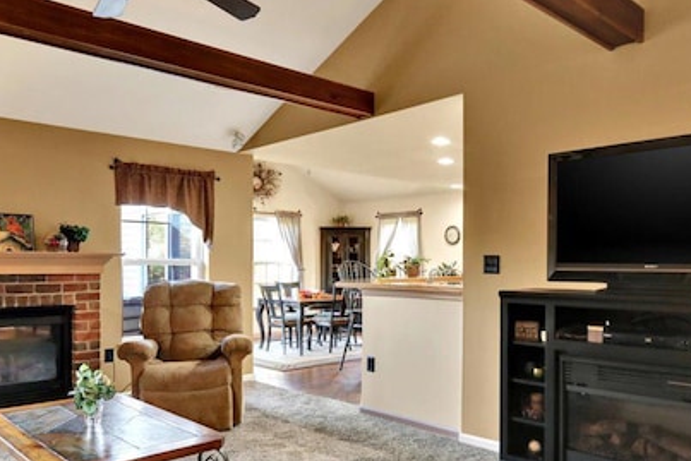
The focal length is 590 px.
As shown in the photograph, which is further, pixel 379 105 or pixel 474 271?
pixel 379 105

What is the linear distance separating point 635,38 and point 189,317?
3.54m

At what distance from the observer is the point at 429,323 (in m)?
4.24

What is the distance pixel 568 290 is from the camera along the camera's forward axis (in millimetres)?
3096

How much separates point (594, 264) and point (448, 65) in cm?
177

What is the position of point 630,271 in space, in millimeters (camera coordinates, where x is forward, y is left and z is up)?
(2831, -1372, -201)

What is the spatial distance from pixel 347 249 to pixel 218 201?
17.1ft

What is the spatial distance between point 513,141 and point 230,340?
2380mm

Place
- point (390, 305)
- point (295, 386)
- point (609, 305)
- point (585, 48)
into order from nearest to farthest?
point (609, 305) < point (585, 48) < point (390, 305) < point (295, 386)

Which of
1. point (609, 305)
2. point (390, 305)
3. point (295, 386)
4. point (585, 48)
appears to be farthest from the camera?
point (295, 386)

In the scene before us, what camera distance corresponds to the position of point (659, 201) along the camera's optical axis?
9.11ft

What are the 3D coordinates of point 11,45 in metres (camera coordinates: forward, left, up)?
(4.06, 2.19, 1.20)

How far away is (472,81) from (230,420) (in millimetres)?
2824

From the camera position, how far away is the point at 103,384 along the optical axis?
2.77 m

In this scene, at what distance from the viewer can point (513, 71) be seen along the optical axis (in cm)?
369

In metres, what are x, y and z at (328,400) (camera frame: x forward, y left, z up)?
(5.04, 0.15, -1.47)

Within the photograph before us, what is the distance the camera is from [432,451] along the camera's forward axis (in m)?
3.62

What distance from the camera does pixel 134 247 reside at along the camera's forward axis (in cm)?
553

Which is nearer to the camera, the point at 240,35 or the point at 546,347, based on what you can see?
the point at 546,347

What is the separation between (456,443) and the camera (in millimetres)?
3798

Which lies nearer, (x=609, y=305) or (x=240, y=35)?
(x=609, y=305)

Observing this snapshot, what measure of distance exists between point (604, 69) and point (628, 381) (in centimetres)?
168

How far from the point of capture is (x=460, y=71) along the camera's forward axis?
157 inches
